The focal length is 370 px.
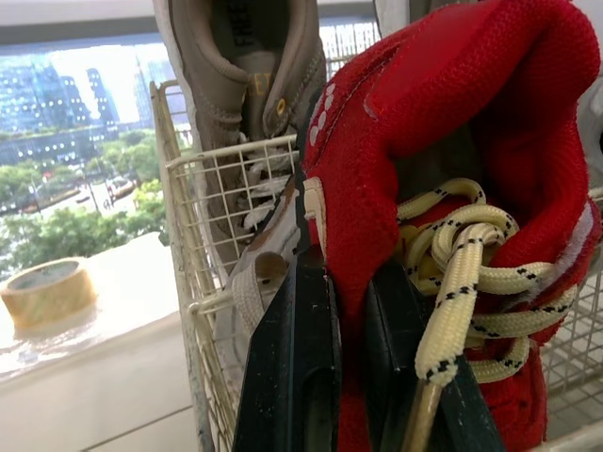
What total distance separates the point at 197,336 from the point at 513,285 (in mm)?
72

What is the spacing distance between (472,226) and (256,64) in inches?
5.32

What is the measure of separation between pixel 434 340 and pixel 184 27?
0.16 m

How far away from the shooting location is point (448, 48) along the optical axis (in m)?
0.06

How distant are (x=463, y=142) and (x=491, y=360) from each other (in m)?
0.05

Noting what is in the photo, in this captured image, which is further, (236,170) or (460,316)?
(236,170)

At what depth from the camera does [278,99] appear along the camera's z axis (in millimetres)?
174

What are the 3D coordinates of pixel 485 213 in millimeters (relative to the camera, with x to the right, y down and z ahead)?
(37, -2, 76)

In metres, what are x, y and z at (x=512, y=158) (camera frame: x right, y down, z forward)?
(0.046, -0.015, 0.081)

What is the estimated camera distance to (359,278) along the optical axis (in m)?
0.07

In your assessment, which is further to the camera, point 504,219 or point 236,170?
point 236,170

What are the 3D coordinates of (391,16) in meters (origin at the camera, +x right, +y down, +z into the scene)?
(0.050, -0.121, 0.214)

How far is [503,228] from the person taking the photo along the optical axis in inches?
2.91

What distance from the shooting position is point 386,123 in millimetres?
67

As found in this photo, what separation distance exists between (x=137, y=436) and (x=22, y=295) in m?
0.22

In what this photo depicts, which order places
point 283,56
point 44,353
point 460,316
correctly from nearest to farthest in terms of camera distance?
point 460,316 → point 283,56 → point 44,353

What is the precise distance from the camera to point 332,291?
69 millimetres

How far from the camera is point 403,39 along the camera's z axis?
77 mm

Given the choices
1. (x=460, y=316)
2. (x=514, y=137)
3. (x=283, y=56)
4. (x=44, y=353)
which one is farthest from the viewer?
(x=44, y=353)

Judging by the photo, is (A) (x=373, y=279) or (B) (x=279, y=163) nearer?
(A) (x=373, y=279)

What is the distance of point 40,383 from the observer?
0.31 meters

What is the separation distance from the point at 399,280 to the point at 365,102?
0.04m

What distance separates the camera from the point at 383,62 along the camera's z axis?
0.08 m
